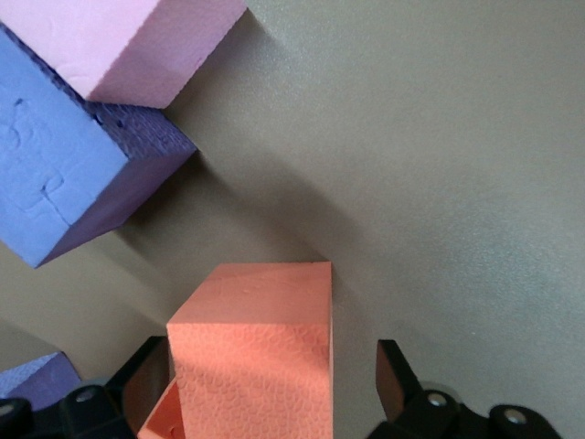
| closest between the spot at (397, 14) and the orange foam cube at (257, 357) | the orange foam cube at (257, 357) |
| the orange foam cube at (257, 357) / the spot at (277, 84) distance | 118 millimeters |
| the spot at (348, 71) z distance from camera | 159 millimeters |
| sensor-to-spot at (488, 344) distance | 187 millimeters |
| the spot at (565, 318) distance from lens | 180 millimeters |
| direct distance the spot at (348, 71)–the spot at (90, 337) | 205 millimeters |
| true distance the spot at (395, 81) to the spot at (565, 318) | 148 millimeters |
